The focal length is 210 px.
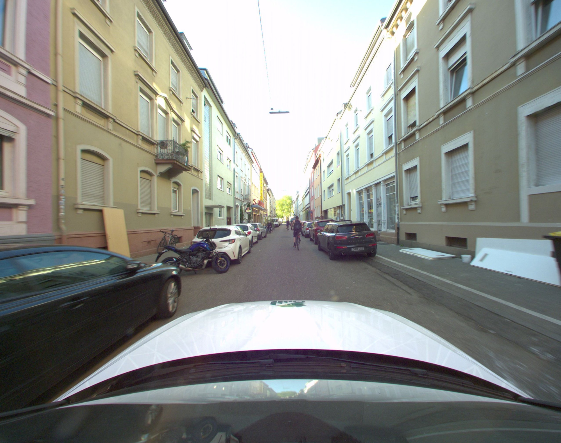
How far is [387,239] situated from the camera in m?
11.8

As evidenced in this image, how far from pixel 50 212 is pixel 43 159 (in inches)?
52.9

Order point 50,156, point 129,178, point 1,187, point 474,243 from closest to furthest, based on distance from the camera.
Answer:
point 1,187 → point 50,156 → point 474,243 → point 129,178

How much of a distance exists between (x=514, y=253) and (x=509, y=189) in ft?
5.32

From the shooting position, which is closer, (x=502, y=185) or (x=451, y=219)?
(x=502, y=185)

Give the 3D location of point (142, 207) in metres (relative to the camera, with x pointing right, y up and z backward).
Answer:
(-6.19, 0.62, -9.68)

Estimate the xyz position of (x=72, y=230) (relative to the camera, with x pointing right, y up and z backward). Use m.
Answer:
(-6.01, -0.25, -6.29)

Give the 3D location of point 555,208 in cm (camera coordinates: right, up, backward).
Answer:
(585, 27, -441)

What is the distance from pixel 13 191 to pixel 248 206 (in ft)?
98.4

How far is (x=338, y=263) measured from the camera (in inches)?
298

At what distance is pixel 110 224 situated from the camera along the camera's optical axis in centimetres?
734

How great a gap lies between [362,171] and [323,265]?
10.7 m

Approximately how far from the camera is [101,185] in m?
7.44

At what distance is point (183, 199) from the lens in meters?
13.1

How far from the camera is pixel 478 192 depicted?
6.20 meters

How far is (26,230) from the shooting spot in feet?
17.1

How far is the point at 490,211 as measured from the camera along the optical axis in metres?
5.83

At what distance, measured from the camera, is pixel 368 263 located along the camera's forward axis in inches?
295

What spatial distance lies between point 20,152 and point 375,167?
48.5 feet

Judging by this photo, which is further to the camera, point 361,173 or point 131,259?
point 361,173

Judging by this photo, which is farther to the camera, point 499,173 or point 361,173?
point 361,173

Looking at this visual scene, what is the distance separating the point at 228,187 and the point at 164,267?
20831mm

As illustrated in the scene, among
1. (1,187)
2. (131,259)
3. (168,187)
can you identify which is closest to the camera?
(131,259)
